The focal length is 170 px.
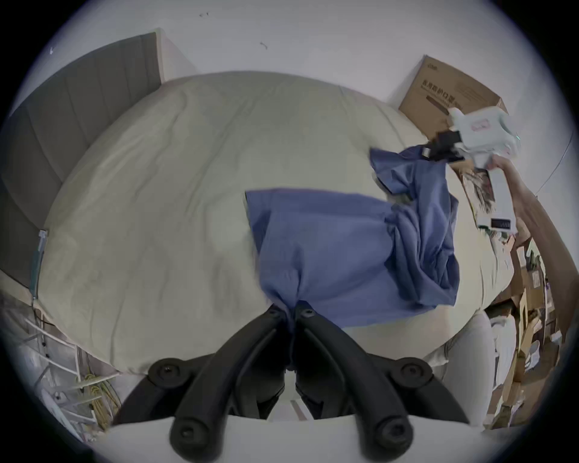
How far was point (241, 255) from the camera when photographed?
0.184m

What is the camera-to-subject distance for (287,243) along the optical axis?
190mm

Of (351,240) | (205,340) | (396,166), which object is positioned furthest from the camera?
(396,166)

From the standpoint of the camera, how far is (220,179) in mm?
231

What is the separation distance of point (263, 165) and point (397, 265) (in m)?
0.251

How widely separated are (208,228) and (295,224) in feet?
0.343

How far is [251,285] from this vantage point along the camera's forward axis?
0.171m

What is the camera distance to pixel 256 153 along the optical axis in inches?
10.64

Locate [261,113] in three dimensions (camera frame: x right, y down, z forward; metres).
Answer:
(-0.069, -0.287, 0.348)

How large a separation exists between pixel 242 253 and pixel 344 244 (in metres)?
0.120

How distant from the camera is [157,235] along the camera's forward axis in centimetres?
17.4

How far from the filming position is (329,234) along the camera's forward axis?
0.204m

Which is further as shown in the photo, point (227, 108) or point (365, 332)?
point (227, 108)

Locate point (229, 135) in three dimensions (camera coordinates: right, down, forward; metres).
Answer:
(-0.116, -0.187, 0.285)

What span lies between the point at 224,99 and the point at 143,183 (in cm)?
35.1

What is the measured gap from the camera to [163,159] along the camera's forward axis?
9.21 inches

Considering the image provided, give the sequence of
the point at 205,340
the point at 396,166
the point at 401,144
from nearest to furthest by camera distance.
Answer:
the point at 205,340 < the point at 396,166 < the point at 401,144

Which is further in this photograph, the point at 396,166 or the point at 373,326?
the point at 396,166

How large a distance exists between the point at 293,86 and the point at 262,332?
0.772 meters

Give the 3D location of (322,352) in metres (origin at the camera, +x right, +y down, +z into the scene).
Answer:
(0.014, 0.052, 0.061)

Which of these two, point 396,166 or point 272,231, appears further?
point 396,166

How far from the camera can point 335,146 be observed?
0.327 m

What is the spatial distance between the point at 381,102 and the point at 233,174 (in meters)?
1.077
